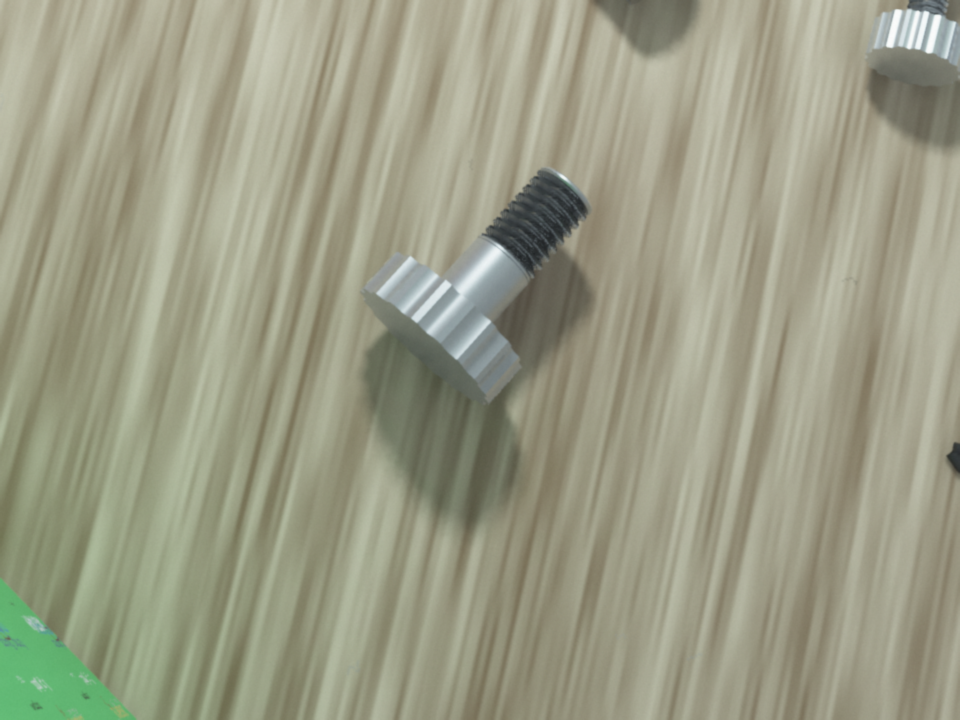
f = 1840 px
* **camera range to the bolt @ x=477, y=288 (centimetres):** 50.7
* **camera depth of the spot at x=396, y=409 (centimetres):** 53.4
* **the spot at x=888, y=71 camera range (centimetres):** 55.7
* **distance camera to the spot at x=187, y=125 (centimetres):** 54.2
